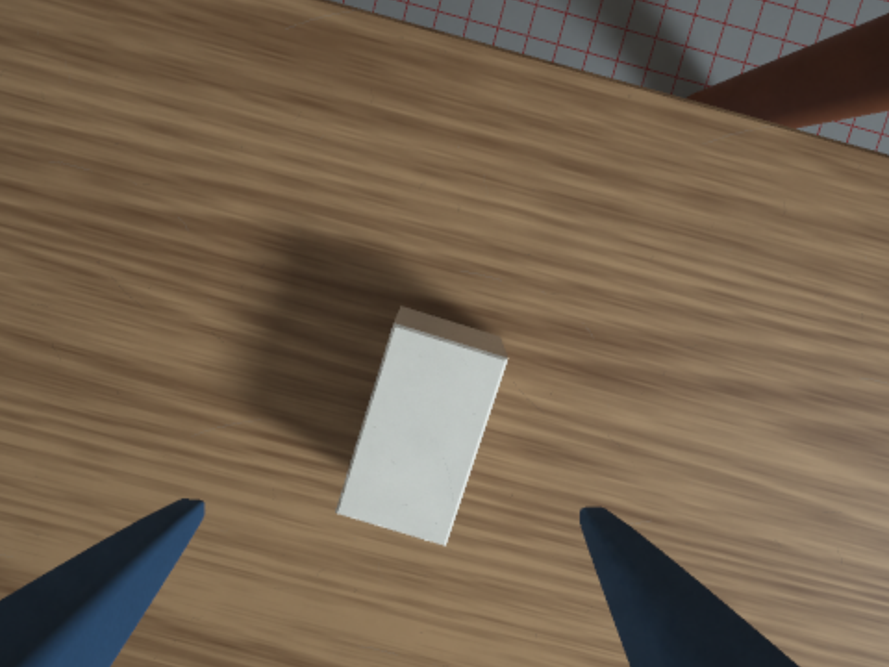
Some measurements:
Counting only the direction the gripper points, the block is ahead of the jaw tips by 12 centimeters.
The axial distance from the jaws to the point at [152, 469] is 17 centimeters.
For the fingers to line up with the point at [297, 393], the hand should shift 6 centimeters to the left.
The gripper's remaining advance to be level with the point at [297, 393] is 17 centimeters.
